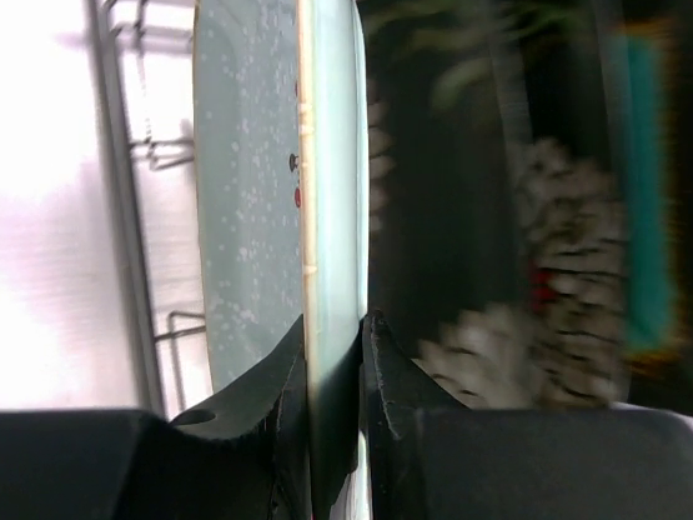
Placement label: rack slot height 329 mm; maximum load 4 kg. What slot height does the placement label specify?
The label specifies a rack slot height of 329 mm.
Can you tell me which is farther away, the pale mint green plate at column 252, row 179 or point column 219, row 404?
pale mint green plate at column 252, row 179
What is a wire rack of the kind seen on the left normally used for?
Holding or drying dishes.
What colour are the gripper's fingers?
Black or dark grey.
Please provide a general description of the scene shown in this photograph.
A dark gripper holds a pale, plate-like object on its edge in the centre of the view. A wire rack stands against a bright surface on the left. On the right, the background is dark and blurred, with pale clustered shapes and a turquoise strip.
